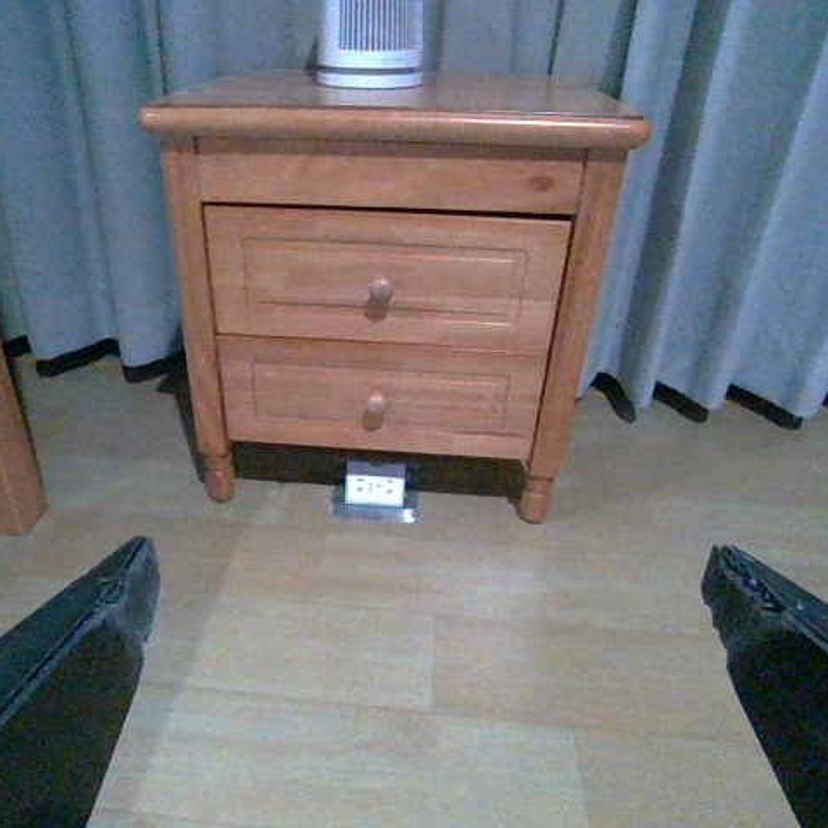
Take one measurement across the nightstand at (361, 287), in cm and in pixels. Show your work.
Physical span ≈ 43.7 cm
Endpoints: (178, 276), (594, 303)
Span in pixels = √((594 - 178)² + (303 - 276)²) = 417 px
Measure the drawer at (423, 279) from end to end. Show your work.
Physical span ≈ 36.4 cm
Endpoints: (211, 268), (557, 287)
Span in pixels = √((557 - 211)² + (287 - 268)²) = 347 px
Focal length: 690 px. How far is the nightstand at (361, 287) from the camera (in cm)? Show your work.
Distance = focal length · physical span / span in pixels = 690 · 43.7 / 417 = 72.3 cm
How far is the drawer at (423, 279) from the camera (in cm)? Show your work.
Distance = focal length · physical span / span in pixels = 690 · 36.4 / 347 = 72.4 cm
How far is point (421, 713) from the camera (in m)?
0.668
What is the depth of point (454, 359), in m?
0.763
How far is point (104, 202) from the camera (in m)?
0.967
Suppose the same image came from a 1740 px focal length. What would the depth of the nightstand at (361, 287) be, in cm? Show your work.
Distance = focal length · physical span / span in pixels = 1740 · 43.7 / 417 = 182.3 cm
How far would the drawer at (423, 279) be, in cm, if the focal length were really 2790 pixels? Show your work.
Distance = focal length · physical span / span in pixels = 2790 · 36.4 / 347 = 292.7 cm
